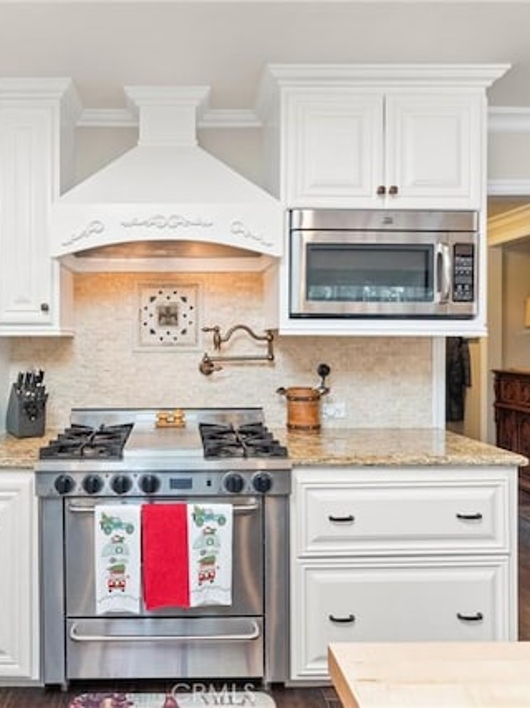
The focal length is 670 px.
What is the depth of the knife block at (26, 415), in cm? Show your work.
Endpoints: (18, 388), (18, 438)
Physical size ~ 22.2 cm
Apparent size = 438 - 388 = 50 px
Distance = focal length * physical size / apparent size = 670 * 22.2 / 50 = 297.5 cm
